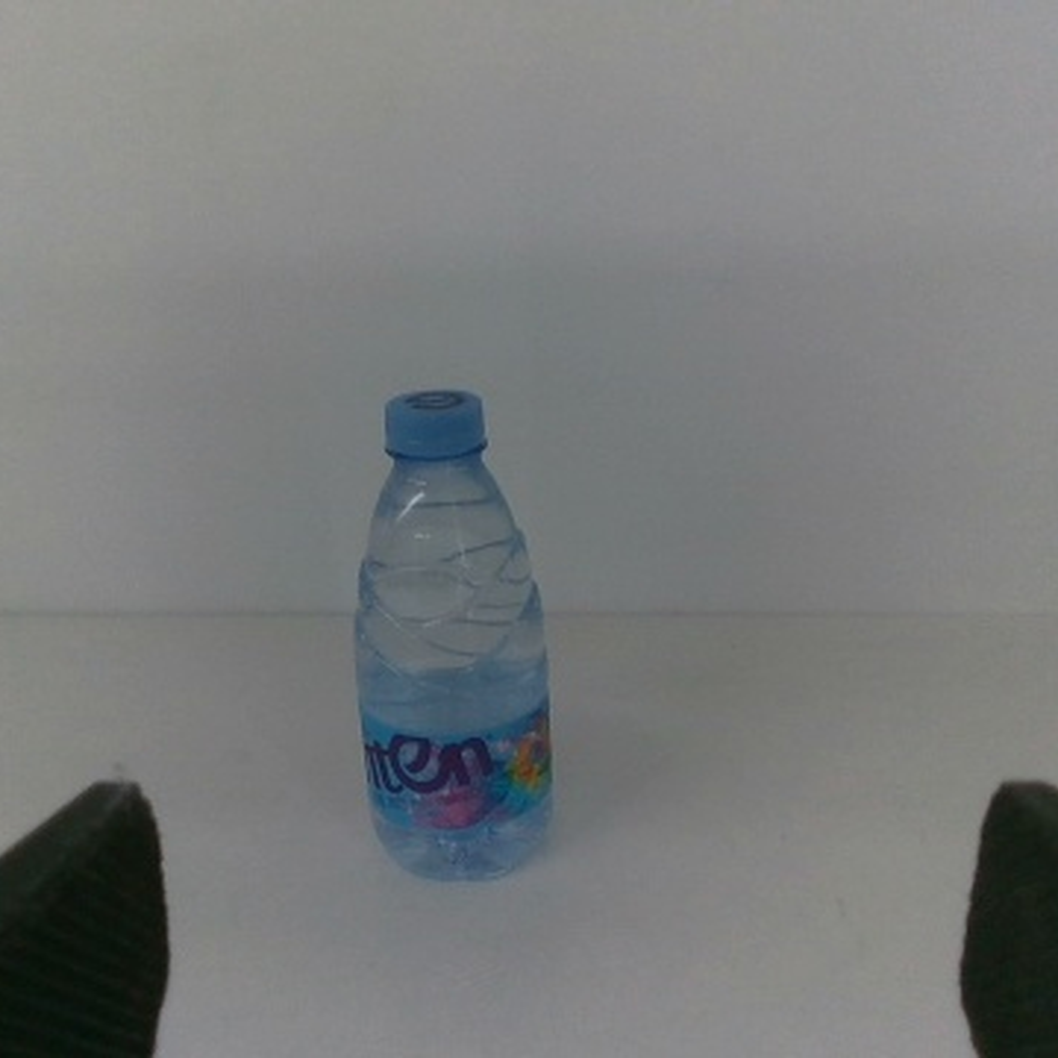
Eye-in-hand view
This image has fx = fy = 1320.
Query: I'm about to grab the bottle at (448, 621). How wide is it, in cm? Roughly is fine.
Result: around 6 cm
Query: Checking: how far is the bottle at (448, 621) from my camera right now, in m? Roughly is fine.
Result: around 0.43 m
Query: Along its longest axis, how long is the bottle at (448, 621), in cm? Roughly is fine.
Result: around 17 cm
